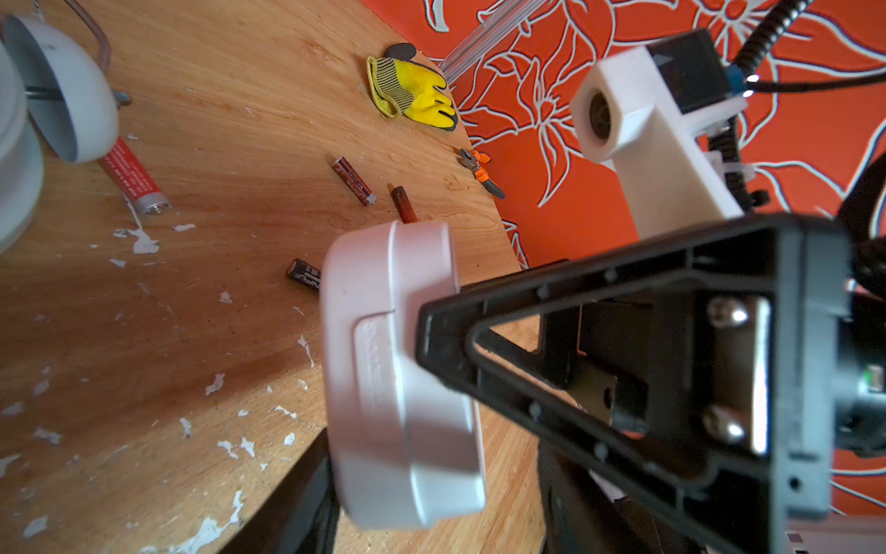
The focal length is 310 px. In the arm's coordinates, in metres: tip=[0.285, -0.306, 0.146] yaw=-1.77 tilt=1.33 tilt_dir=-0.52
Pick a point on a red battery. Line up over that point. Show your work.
Red battery: at (121, 164)
Where the gripper would land: (448, 443)
Error right in the image: about -0.116 m
Error up in the image: about 0.112 m
Image right, in the arm's axes = (cos(yaw), sin(yaw)) = (cos(-1.77), sin(-1.77)) = (-0.198, -0.980)
Image up, in the arm's axes = (-sin(yaw), cos(yaw)) = (0.980, -0.198)
Move = error right * image right + error up * image up = -0.116 * (-0.198, -0.980) + 0.112 * (0.980, -0.198) = (0.133, 0.092) m
New position = tip + move = (0.285, -0.306) + (0.133, 0.092) = (0.418, -0.214) m
Distance to move = sqrt(0.133^2 + 0.092^2) = 0.162 m
Lined up before moving (within 0.02 m)? 0.162 >= 0.02, so no
